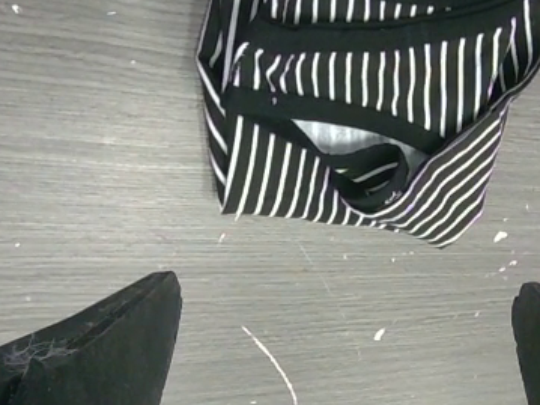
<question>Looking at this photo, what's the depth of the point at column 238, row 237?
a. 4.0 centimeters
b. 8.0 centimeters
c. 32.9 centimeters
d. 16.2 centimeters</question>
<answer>c. 32.9 centimeters</answer>
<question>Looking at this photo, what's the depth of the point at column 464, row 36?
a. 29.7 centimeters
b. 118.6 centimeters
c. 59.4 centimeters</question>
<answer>a. 29.7 centimeters</answer>
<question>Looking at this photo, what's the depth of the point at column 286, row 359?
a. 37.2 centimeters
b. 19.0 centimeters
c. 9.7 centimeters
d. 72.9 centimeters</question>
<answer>a. 37.2 centimeters</answer>
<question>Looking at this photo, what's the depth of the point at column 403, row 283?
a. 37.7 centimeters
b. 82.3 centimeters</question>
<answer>a. 37.7 centimeters</answer>
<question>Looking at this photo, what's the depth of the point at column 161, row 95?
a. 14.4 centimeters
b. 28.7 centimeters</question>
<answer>b. 28.7 centimeters</answer>
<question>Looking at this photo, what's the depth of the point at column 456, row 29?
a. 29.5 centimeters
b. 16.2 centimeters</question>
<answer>a. 29.5 centimeters</answer>
